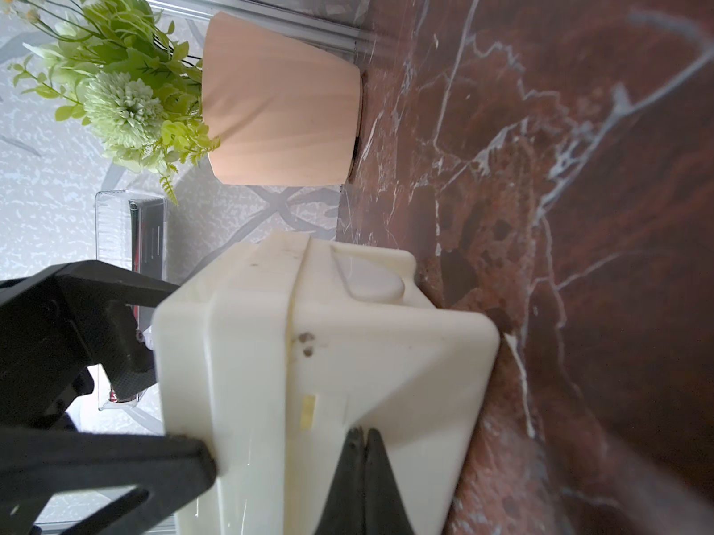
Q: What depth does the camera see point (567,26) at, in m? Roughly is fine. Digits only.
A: 0.08
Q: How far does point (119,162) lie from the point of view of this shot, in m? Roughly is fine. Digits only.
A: 0.37
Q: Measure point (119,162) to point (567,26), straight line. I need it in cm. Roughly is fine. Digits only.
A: 46
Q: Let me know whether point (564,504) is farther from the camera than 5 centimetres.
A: yes
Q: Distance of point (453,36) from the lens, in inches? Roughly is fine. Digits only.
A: 6
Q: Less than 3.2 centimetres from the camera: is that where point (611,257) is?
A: no
